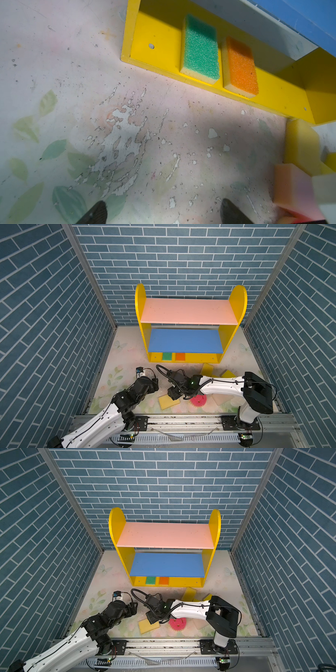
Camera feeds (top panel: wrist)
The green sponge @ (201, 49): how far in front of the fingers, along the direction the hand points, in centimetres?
~21.2 cm
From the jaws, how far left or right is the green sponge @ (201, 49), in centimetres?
Right by 7.3 cm
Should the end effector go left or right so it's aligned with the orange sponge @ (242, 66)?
Right
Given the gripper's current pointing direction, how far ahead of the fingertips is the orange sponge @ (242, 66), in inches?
~9.2 in
